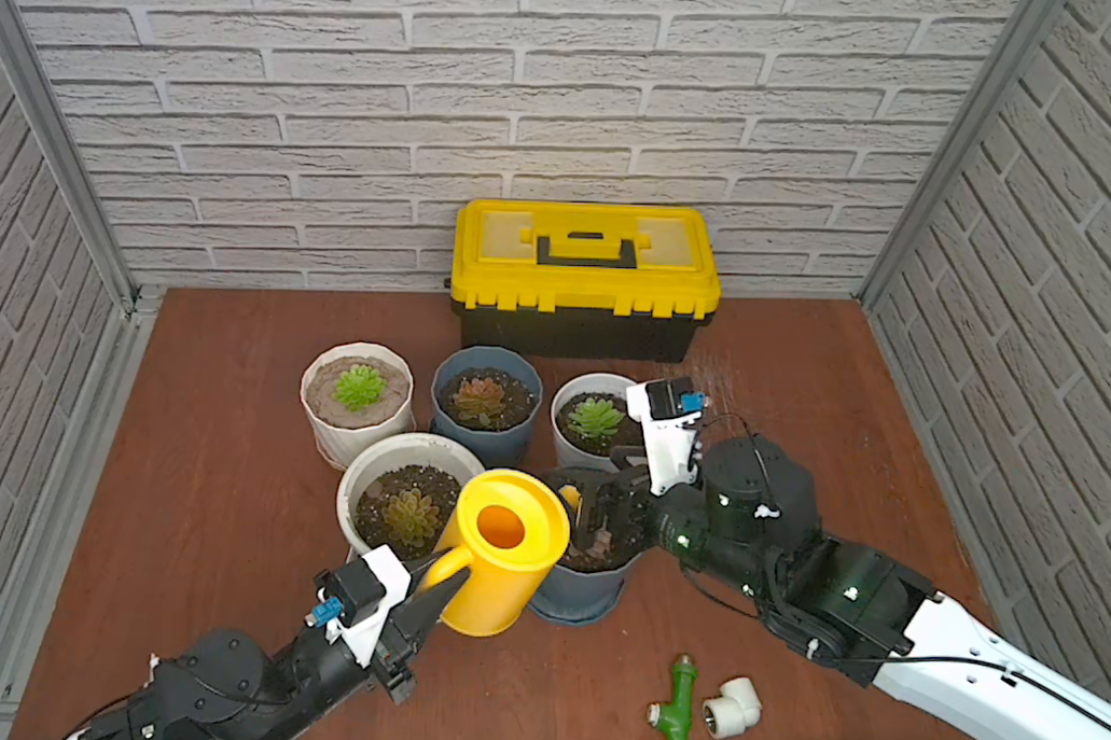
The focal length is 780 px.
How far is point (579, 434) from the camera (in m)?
0.956
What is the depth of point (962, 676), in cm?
47.7
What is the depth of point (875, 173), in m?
1.092
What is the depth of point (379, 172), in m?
1.098
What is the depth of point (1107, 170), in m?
0.813
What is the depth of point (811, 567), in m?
0.565
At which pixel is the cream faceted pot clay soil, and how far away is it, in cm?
(355, 394), 95.2 cm
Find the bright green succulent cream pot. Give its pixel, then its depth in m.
(360, 387), 0.956 m
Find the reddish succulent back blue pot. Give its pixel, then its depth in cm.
(478, 399), 96.6 cm
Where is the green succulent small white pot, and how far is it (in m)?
(594, 418), 0.951 m
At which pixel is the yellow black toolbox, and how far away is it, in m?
(573, 280), 1.019 m
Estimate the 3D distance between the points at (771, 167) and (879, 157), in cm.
14.3
